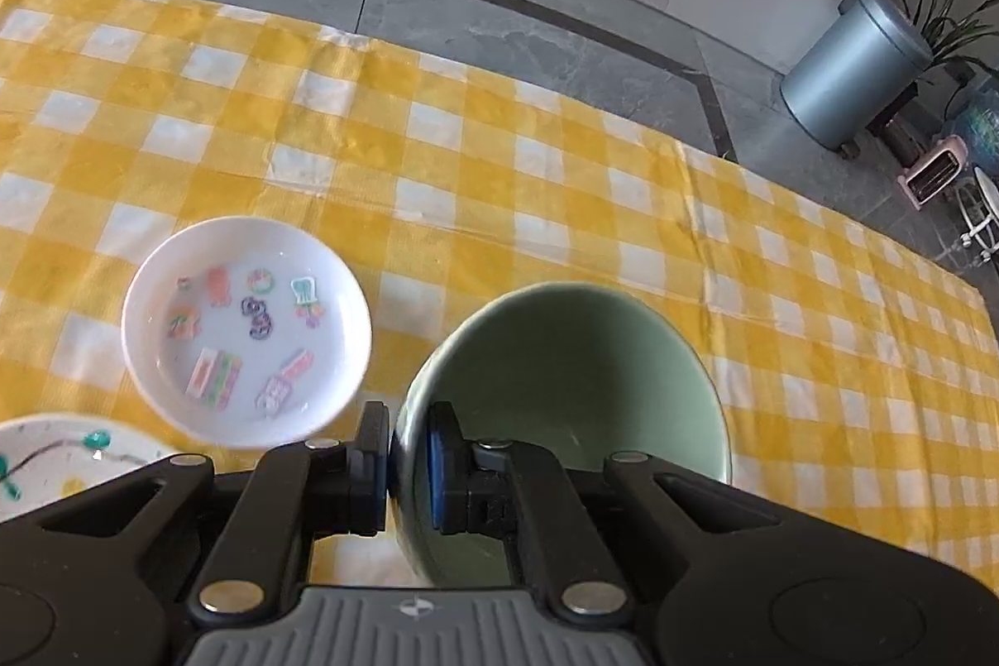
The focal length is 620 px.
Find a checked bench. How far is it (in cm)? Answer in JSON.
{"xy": [495, 132], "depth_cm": 34.1}
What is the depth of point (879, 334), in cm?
37.5
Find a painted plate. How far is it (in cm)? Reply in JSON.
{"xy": [24, 480], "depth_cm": 18.0}
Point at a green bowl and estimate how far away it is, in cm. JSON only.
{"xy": [578, 380], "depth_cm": 17.7}
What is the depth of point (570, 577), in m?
0.063
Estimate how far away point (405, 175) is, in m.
0.306
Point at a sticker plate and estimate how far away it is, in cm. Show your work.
Position in the image: (247, 327)
Edges: (120, 328), (372, 337)
Size in the image = √((372 − 120)² + (337 − 328)²) = 252 px
Physical size ≈ 9.9 cm
Distance = focal length × physical size ÷ size in the image = 620 × 9.9 ÷ 252 = 24.4 cm
